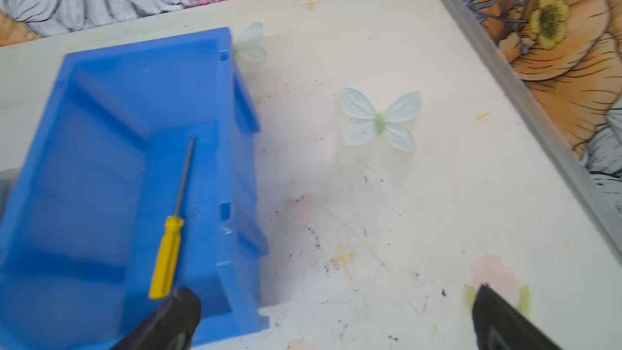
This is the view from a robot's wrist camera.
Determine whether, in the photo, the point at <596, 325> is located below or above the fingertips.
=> below
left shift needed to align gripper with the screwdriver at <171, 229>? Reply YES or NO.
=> YES
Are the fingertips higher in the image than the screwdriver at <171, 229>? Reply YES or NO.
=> NO
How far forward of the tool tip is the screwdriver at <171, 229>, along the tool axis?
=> 146 millimeters
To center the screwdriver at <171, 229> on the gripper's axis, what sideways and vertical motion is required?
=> left 156 millimeters, then down 109 millimeters
